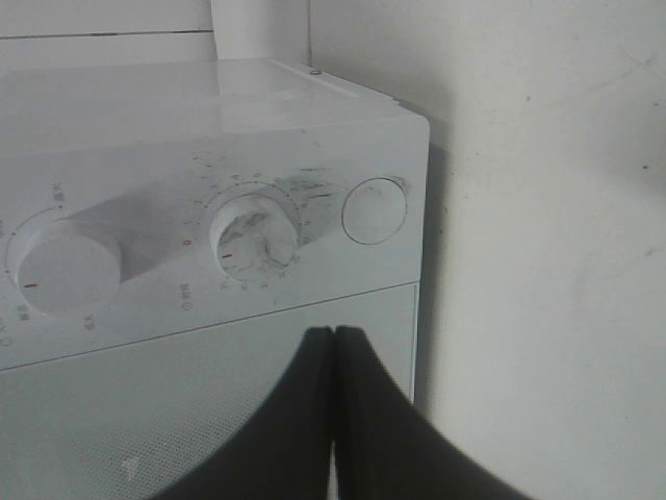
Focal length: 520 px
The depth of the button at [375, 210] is 26.0 cm.
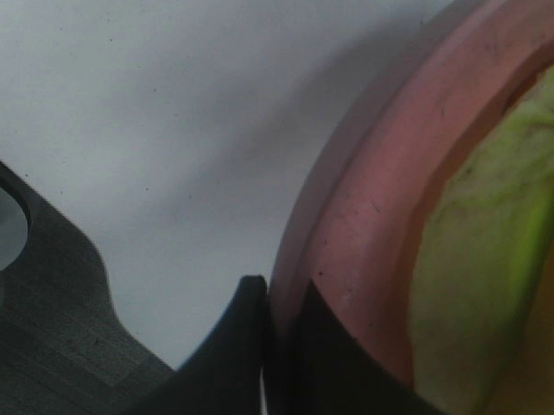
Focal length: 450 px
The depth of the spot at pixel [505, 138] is 12.8 cm.
